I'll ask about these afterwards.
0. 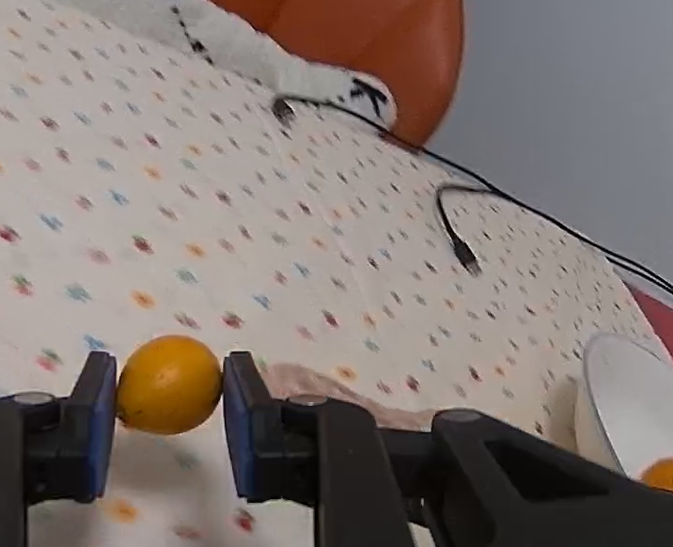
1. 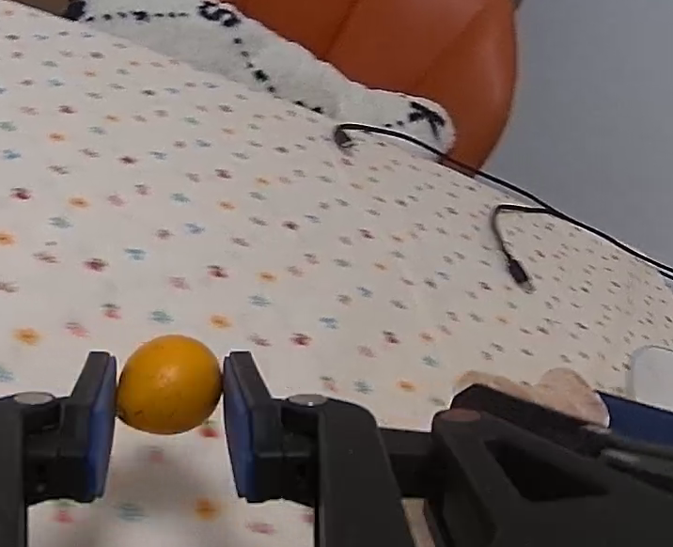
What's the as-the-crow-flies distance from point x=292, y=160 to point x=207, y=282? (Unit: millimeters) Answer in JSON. {"result_mm": 156}
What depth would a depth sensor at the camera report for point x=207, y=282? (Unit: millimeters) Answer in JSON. {"result_mm": 284}
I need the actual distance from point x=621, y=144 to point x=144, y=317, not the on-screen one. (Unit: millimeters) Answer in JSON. {"result_mm": 1327}
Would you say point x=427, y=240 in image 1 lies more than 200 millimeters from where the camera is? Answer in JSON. {"result": true}
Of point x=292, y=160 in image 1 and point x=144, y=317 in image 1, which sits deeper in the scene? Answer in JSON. {"result": "point x=292, y=160 in image 1"}
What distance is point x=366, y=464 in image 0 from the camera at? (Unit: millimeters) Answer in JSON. {"result_mm": 90}
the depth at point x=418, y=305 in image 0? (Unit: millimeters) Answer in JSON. {"result_mm": 363}
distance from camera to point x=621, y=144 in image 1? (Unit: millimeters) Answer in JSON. {"result_mm": 1360}
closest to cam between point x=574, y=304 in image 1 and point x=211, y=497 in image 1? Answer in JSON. {"result": "point x=211, y=497 in image 1"}
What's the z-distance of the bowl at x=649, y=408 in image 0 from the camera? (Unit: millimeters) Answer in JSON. {"result_mm": 401}
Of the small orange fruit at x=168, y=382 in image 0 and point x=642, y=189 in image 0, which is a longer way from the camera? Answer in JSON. {"result": "point x=642, y=189 in image 0"}
